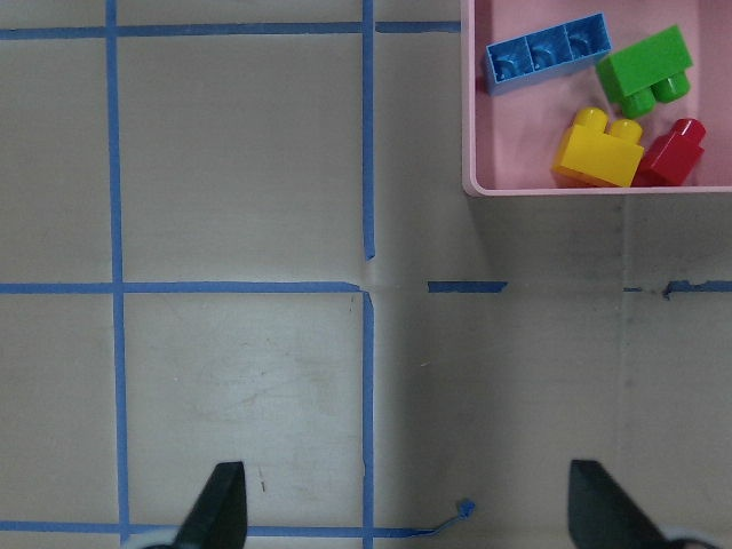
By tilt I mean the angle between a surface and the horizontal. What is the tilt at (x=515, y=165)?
0°.
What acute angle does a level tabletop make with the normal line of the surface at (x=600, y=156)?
88°.
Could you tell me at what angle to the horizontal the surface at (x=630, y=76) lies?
3°.
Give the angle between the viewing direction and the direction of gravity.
4°.
